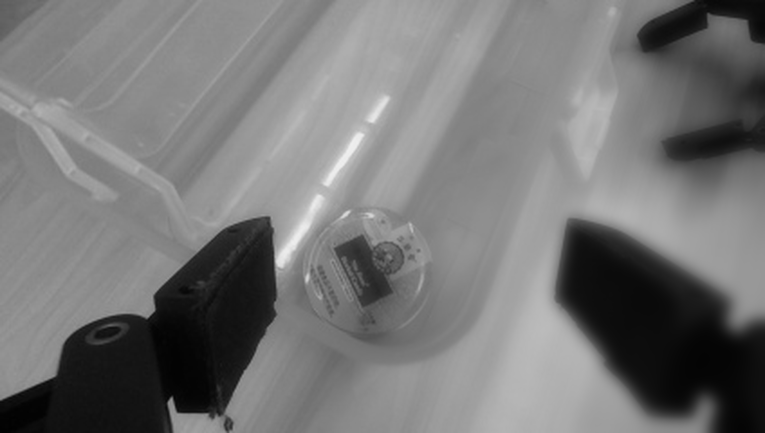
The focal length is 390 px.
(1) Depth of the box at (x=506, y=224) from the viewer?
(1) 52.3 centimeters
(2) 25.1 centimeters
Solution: (2) 25.1 centimeters
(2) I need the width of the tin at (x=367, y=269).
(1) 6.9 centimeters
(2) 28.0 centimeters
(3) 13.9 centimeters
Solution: (1) 6.9 centimeters
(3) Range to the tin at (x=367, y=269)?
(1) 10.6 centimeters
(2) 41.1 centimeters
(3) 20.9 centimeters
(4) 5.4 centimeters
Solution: (3) 20.9 centimeters
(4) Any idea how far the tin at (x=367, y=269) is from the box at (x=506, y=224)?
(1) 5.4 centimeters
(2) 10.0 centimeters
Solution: (2) 10.0 centimeters
